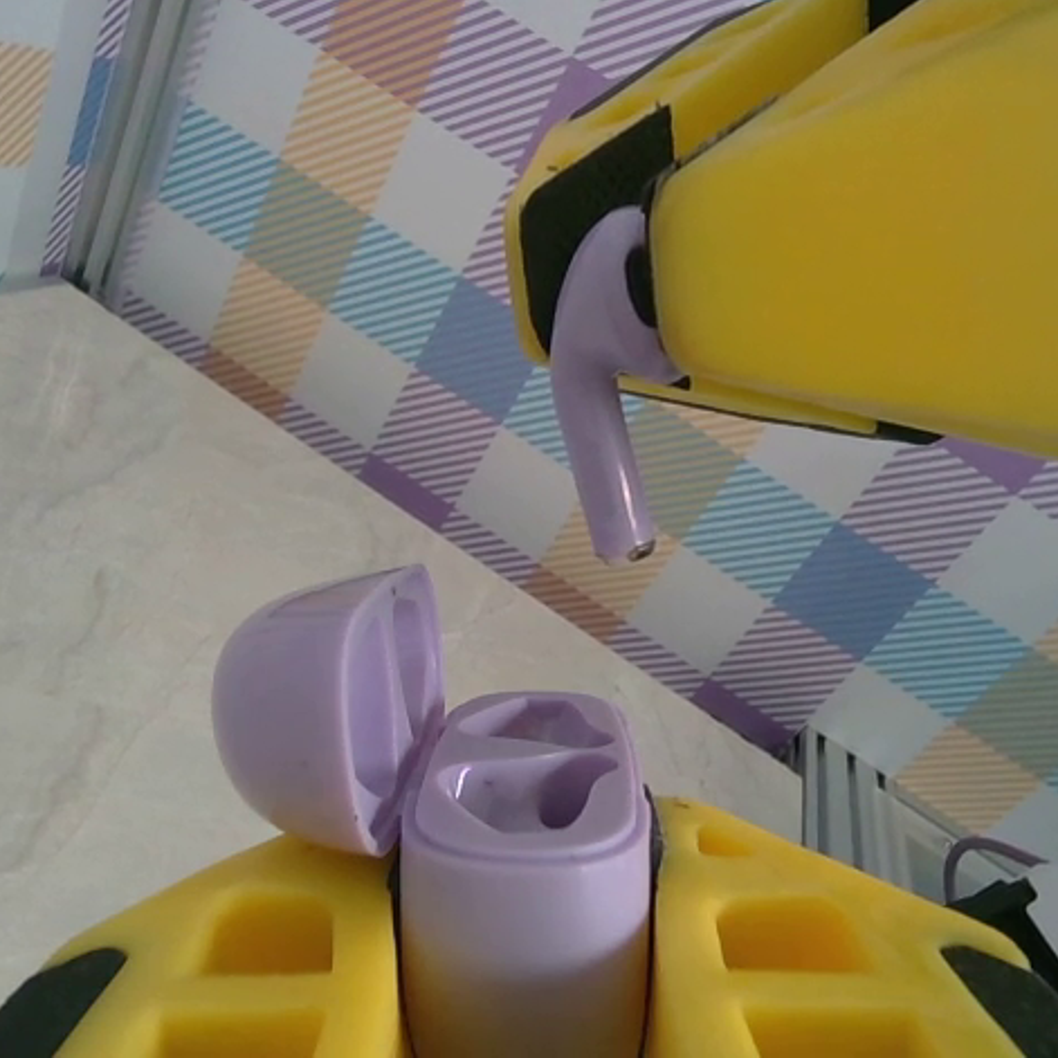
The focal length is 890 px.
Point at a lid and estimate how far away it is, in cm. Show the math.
Position in the image: (329, 677)
Endpoints: (319, 587), (339, 847)
Apparent span = √((339 - 319)² + (847 - 587)²) = 261 px
Actual span ≈ 2.1 cm
Distance = focal length · actual span / apparent span = 890 · 2.1 / 261 = 7.2 cm
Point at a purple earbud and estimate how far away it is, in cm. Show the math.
Position in the image: (605, 340)
Endpoints: (583, 242), (653, 544)
Apparent span = √((653 - 583)² + (544 - 242)²) = 310 px
Actual span ≈ 2.9 cm
Distance = focal length · actual span / apparent span = 890 · 2.9 / 310 = 8.3 cm
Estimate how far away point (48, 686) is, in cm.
41.5
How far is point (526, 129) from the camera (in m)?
0.645
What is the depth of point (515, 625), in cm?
64.8
